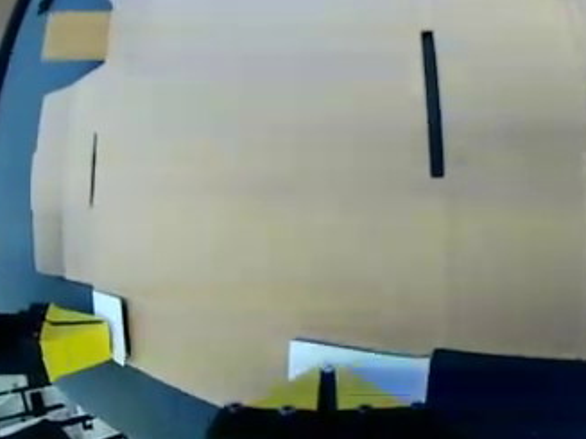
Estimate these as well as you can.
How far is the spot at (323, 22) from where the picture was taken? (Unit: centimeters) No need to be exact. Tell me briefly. The spot at (323, 22) sits 12 centimeters from the camera.
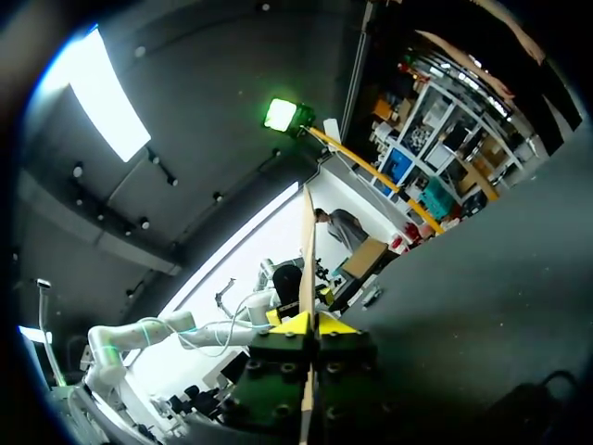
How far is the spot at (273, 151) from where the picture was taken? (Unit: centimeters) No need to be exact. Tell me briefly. The spot at (273, 151) sits 346 centimeters from the camera.
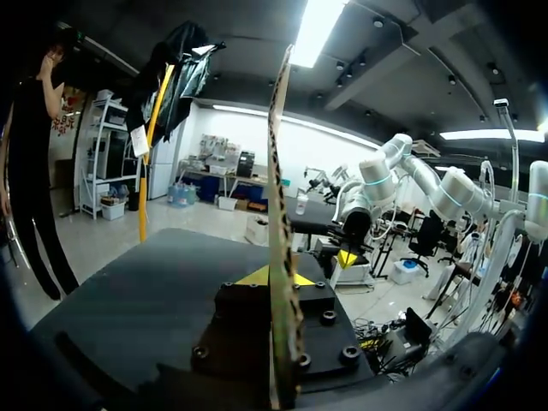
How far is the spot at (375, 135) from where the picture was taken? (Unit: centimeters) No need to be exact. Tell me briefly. The spot at (375, 135) sits 445 centimeters from the camera.
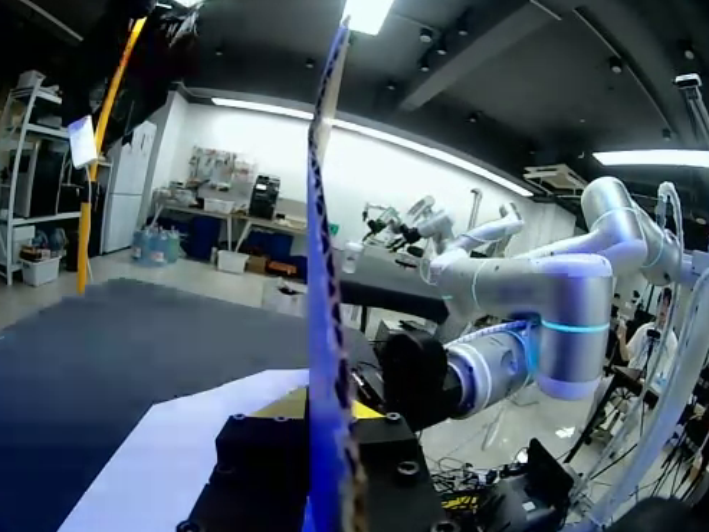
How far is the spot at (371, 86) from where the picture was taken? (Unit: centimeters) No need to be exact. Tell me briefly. The spot at (371, 86) sits 428 centimeters from the camera.
